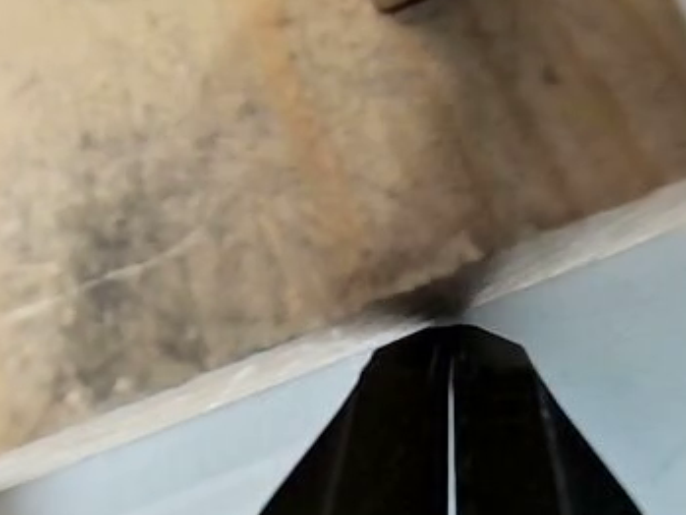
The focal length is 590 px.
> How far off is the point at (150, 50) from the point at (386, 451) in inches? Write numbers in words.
Three inches
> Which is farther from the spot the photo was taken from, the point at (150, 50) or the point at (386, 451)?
The point at (150, 50)
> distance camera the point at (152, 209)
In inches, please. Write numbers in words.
Four inches
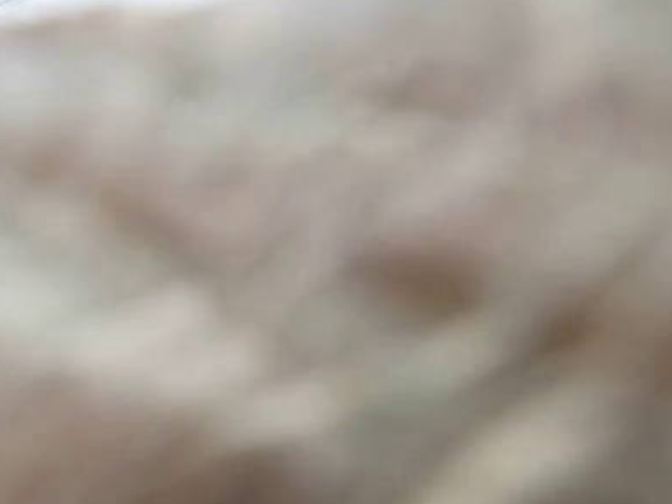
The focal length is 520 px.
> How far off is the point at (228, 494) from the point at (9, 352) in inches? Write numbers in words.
Two inches
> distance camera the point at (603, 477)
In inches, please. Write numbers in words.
Three inches
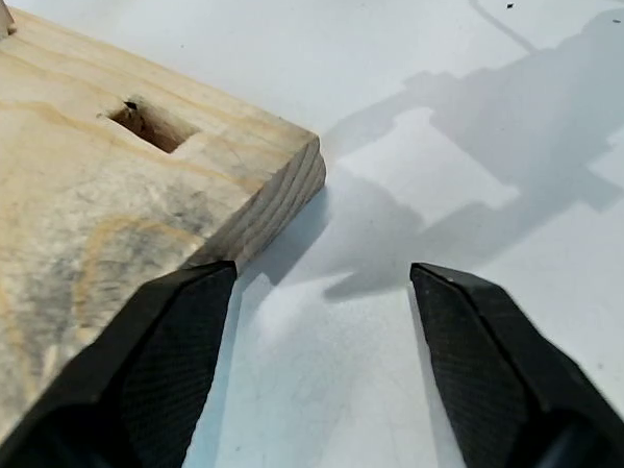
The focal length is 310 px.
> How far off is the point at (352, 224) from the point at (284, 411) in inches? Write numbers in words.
Three inches
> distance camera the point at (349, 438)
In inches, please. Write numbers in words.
Three inches
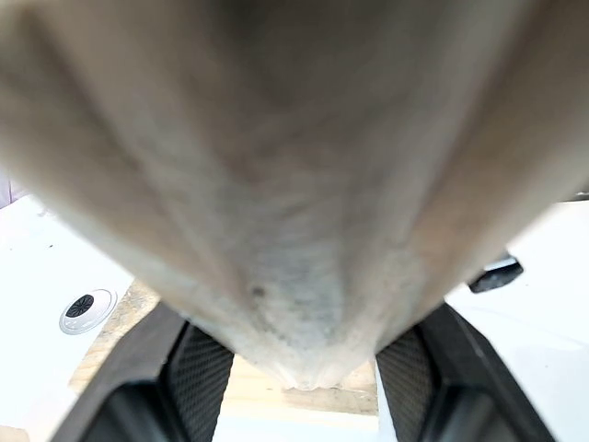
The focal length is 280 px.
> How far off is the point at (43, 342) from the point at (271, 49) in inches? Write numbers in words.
Twelve inches
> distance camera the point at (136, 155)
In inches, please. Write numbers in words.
Two inches
